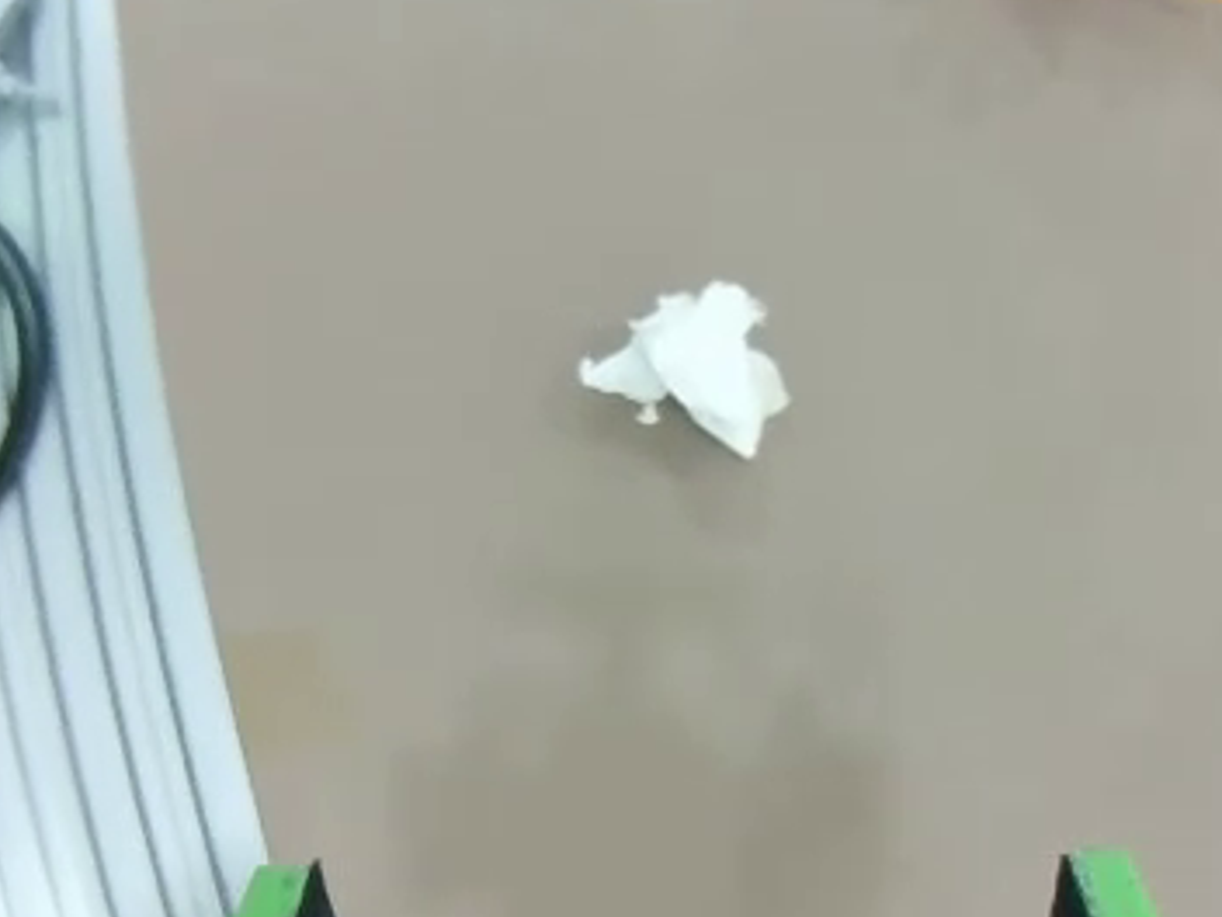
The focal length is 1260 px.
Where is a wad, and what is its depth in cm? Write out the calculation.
Position in the image: (692, 366)
Edges: (635, 319), (780, 410)
Apparent size = sqrt((780 - 635)^2 + (410 - 319)^2) = 171 px
Physical size: about 6.0 cm
Depth = focal length * physical size / apparent size = 1260 * 6.0 / 171 = 44.2 cm
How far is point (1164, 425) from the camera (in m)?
0.459
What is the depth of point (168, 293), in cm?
44.3
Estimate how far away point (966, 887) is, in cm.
43.0
